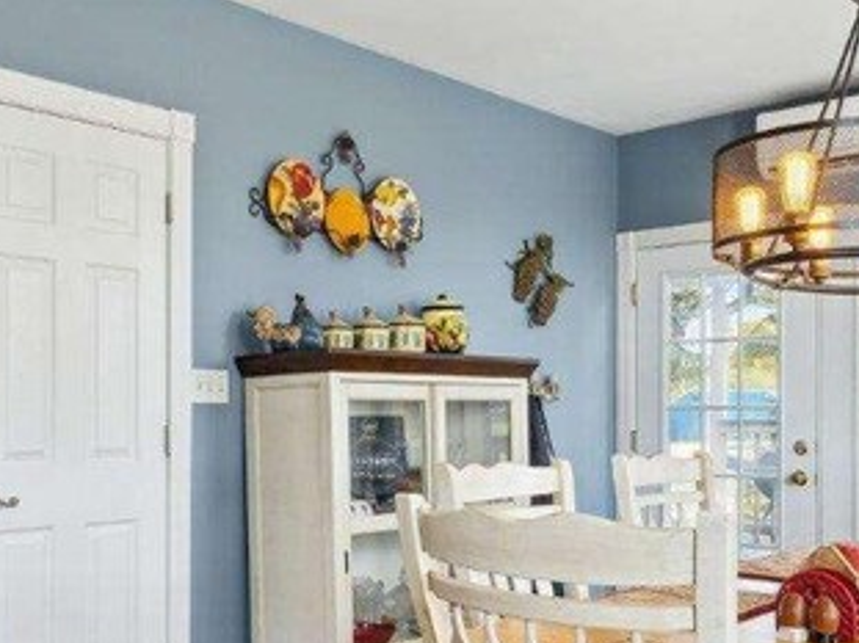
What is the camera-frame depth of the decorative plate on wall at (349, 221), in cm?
394.7
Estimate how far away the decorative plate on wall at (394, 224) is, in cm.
413.7
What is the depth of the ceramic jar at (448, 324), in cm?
388.5
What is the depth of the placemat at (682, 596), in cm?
241.2
